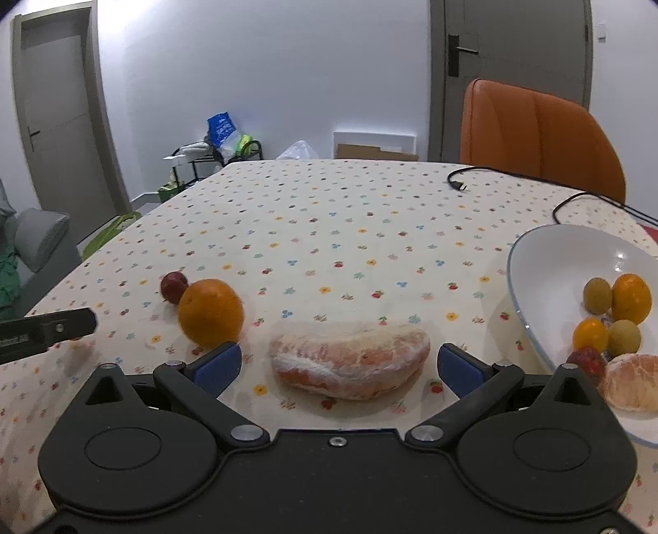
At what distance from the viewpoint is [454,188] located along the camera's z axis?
1.182 ft

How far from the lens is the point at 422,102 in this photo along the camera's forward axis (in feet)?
4.45

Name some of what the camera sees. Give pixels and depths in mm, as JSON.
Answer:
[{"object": "peeled pomelo wedge", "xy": [350, 360], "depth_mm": 143}, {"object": "table", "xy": [329, 230], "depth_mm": 284}]

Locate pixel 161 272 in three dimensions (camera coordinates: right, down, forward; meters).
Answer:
(-0.158, 0.001, 0.244)

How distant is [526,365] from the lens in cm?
14.8

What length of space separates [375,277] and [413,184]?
201mm

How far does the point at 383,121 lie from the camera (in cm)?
147.9

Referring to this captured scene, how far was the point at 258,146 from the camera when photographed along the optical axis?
1.72m

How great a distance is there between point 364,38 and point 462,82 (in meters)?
0.54

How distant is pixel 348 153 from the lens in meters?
1.58

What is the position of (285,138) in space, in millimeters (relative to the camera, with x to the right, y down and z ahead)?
(-311, -788, 1683)

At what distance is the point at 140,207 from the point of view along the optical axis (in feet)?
7.51

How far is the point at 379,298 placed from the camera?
207 millimetres

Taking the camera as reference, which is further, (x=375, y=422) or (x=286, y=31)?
(x=286, y=31)

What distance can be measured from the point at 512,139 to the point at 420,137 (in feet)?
3.60

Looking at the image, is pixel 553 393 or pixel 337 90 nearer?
pixel 553 393

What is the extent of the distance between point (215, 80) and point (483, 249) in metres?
1.98

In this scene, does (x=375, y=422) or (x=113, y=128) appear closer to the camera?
(x=375, y=422)
